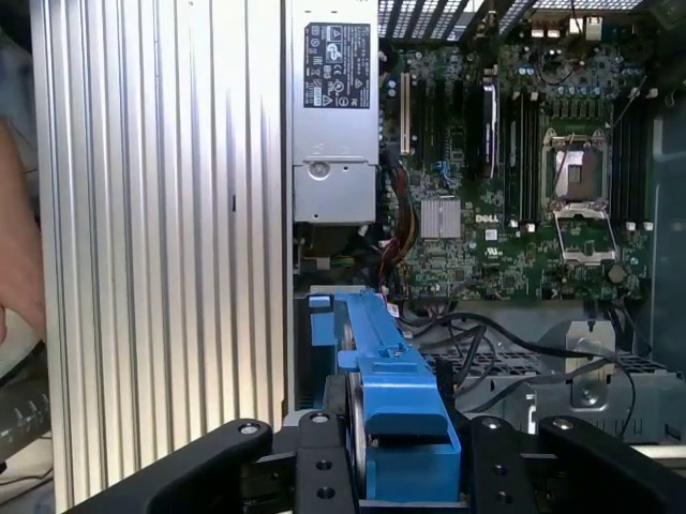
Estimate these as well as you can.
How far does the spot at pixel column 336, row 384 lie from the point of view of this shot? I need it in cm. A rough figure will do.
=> 13 cm or so.
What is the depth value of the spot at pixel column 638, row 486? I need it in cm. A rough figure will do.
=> Its depth is about 8 cm.
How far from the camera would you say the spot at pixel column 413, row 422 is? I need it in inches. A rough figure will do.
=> Roughly 4 in.
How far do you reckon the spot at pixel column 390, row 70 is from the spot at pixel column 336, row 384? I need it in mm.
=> ~421 mm
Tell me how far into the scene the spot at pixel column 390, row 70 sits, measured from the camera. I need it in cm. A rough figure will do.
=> Its depth is about 46 cm.
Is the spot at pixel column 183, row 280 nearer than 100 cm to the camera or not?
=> Yes.
